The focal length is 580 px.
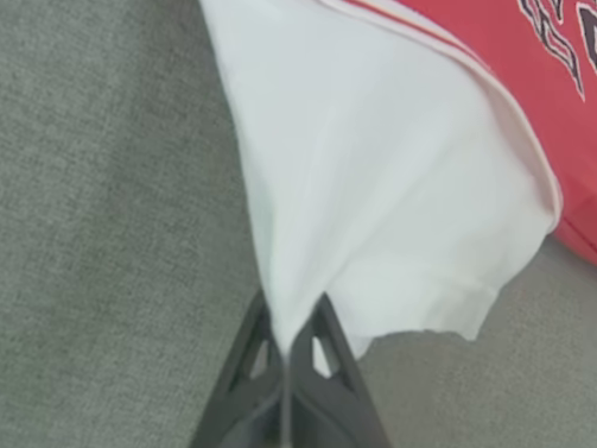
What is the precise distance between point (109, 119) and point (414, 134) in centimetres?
8.3

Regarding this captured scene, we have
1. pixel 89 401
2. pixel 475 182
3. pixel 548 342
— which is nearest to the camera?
pixel 89 401

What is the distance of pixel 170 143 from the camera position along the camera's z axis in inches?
6.63

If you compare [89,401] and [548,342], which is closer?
[89,401]

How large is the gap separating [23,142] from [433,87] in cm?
11.4

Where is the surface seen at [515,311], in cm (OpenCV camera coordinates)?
(9.8, 4.0, 26.3)

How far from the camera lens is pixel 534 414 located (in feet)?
0.878

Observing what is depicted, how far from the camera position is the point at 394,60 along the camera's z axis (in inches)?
6.57

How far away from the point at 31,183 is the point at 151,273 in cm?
3.9

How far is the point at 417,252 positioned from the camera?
6.55 inches

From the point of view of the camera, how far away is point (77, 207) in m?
0.150

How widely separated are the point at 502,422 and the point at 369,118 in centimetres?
17.0

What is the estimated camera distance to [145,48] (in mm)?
167

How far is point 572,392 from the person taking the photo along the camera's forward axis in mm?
289

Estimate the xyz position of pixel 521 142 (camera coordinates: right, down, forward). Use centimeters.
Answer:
(7.5, -2.7, 20.1)

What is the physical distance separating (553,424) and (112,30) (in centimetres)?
25.9

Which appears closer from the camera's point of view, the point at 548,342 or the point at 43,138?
the point at 43,138

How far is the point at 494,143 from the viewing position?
7.51 inches

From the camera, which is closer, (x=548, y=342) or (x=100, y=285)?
(x=100, y=285)

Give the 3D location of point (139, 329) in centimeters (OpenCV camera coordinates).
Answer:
(-4.4, 2.9, 15.7)

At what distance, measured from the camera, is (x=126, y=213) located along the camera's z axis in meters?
0.158

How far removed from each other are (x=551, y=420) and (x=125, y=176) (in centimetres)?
23.4

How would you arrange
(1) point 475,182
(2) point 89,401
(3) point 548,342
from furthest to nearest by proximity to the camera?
(3) point 548,342 > (1) point 475,182 > (2) point 89,401
